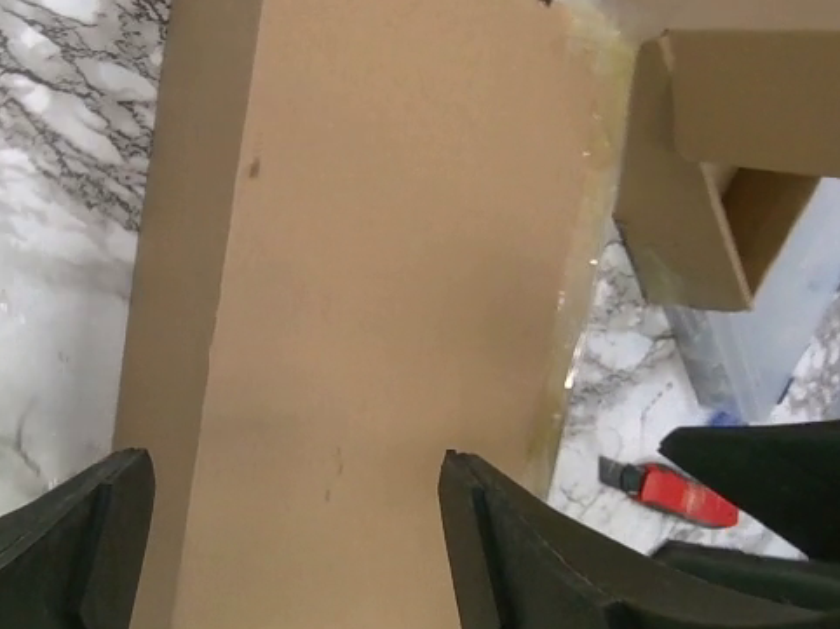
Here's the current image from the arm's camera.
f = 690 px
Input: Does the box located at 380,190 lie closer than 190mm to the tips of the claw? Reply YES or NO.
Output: YES
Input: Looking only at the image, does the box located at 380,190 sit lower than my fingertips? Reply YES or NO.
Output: NO
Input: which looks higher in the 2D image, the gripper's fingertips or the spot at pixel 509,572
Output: the gripper's fingertips
